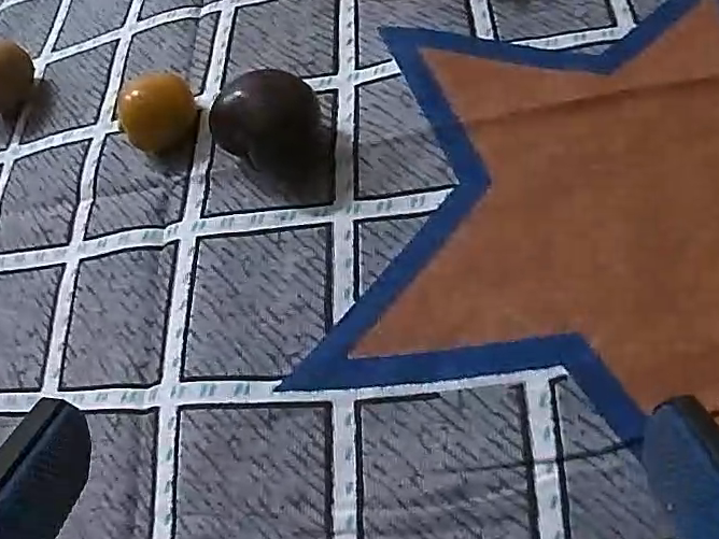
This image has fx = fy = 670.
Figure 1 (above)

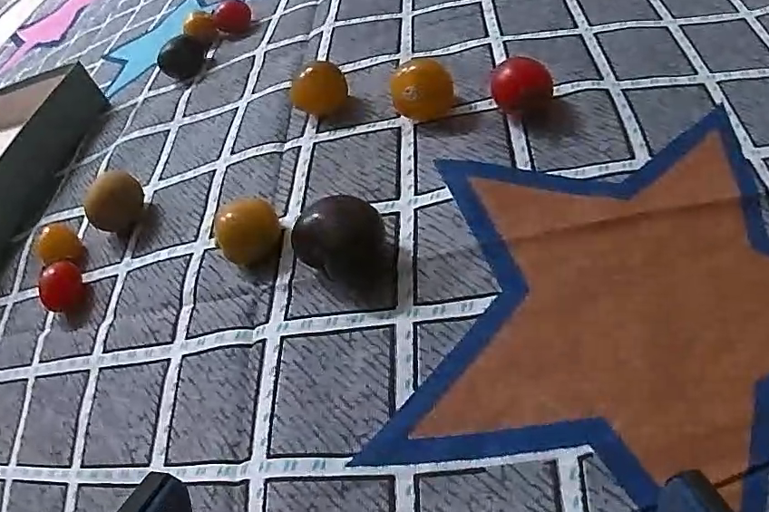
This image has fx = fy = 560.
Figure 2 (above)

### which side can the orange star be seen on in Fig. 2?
right

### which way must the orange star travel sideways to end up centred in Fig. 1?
left

